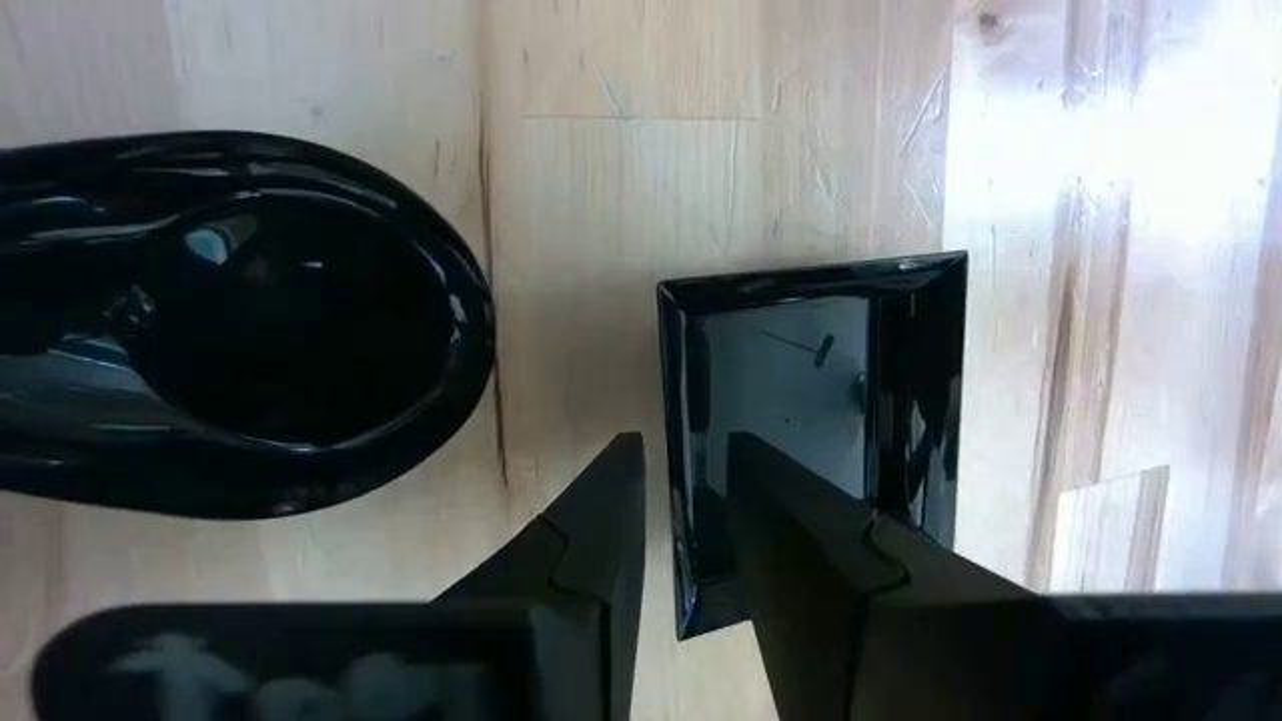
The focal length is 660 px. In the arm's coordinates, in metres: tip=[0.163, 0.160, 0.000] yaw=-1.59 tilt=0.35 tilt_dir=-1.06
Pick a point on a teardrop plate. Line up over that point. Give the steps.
Teardrop plate: at (221, 321)
Spot straight below the gripper: (694, 462)
Offset right in the picture ≈ -0.068 m
Offset up in the picture ≈ 0.027 m
Picture right, in the arm's axes = (cos(yaw), sin(yaw)) = (cos(-1.59), sin(-1.59)) = (-0.019, -1.000)
Picture up, in the arm's axes = (-sin(yaw), cos(yaw)) = (1.000, -0.019)
Move = offset right × picture right + offset up × picture up = -0.068 × (-0.019, -1.000) + 0.027 × (1.000, -0.019) = (0.028, 0.067) m
Goal = tip + move = (0.163, 0.160) + (0.028, 0.067) = (0.191, 0.227) m
Distance to move = √(0.028² + 0.067²) = 0.073 m
Lined up already (within 0.02 m)? 0.073 ≥ 0.02, so no
